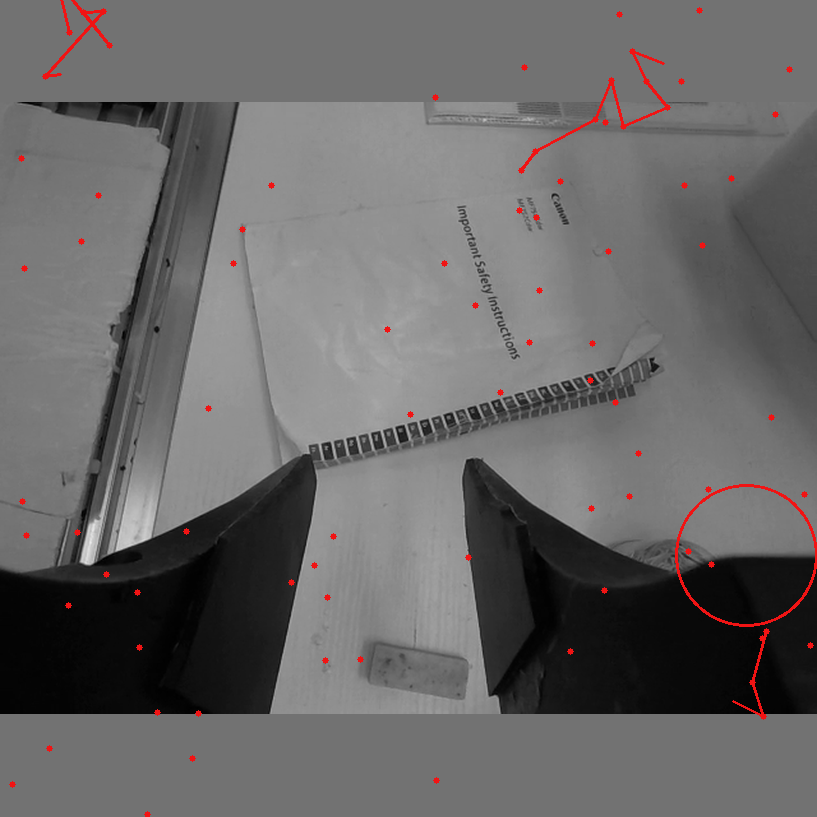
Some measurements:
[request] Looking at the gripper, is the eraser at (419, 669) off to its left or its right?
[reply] right
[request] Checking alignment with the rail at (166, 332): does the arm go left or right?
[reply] left
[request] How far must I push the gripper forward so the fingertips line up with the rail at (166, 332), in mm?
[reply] 171
